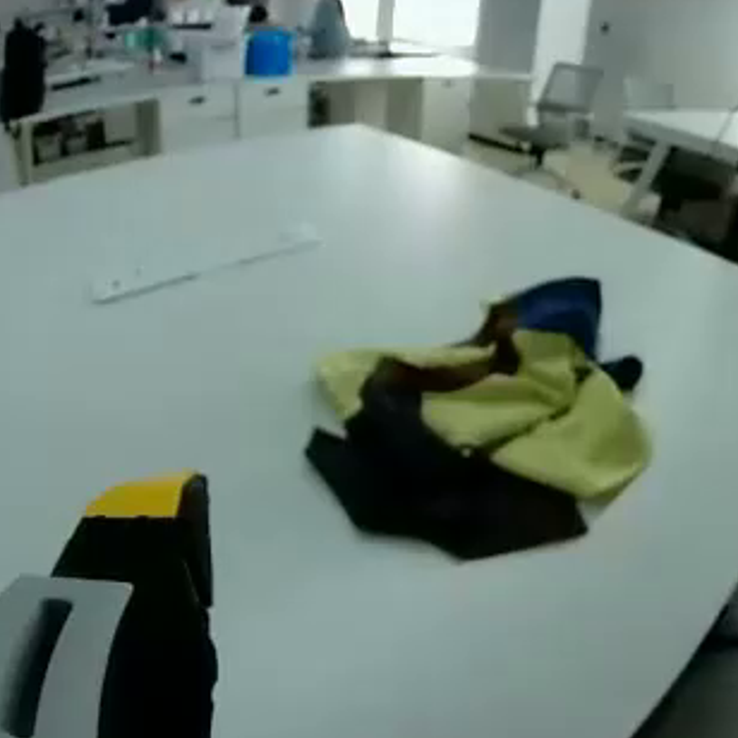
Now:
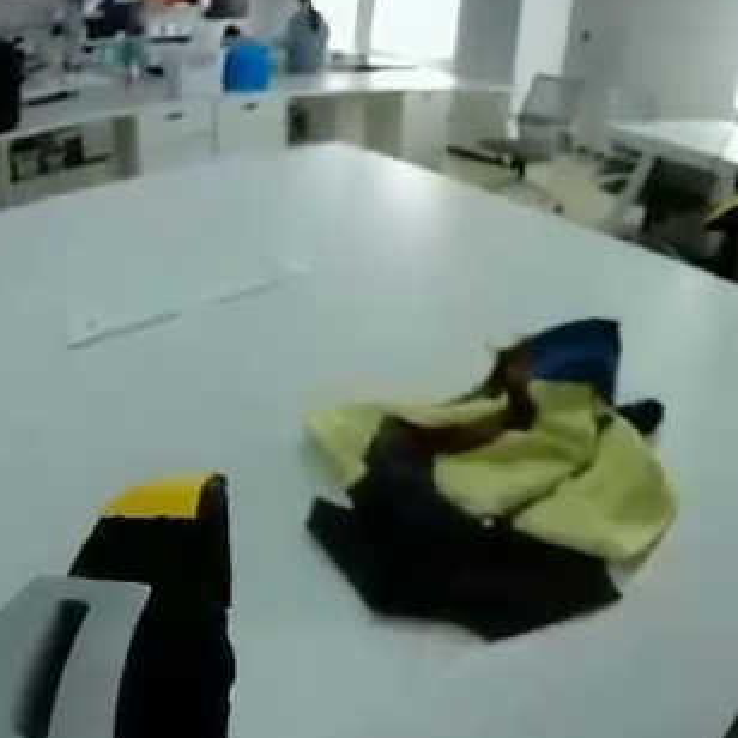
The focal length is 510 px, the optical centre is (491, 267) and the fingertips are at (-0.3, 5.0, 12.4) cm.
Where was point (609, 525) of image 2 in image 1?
[583, 466]
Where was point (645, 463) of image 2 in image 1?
[621, 413]
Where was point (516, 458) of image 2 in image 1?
[498, 399]
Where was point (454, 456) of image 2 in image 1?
[441, 394]
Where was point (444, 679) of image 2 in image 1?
[421, 594]
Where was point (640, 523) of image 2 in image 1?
[614, 466]
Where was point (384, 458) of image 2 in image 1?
[377, 394]
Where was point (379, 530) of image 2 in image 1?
[370, 458]
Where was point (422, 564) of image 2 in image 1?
[408, 492]
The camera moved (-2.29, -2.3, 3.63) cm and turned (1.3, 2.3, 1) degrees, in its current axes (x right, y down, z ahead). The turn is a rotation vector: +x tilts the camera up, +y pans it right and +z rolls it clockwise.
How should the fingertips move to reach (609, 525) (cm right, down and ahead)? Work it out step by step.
In image 1: (583, 466)
Lens distortion: too large to triangulate
Depth ≈ 29.0 cm
Right of the camera ≈ 7.6 cm
Down from the camera ≈ 16.5 cm
From the fingertips = (right, down, depth) − fingertips = (7.6, 16.5, 29.0) − (-0.3, 5.0, 12.4) = (7.9, 11.5, 16.6) cm
Would closing now pinch that exact spot? no
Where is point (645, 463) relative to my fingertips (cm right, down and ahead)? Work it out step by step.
In image 1: (621, 413)
Lens distortion: too large to triangulate
Depth ≈ 32.0 cm
Right of the camera ≈ 10.6 cm
Down from the camera ≈ 13.4 cm
From the fingertips = (right, down, depth) − fingertips = (10.6, 13.4, 32.0) − (-0.3, 5.0, 12.4) = (10.9, 8.4, 19.6) cm
Would closing now pinch that exact spot? no
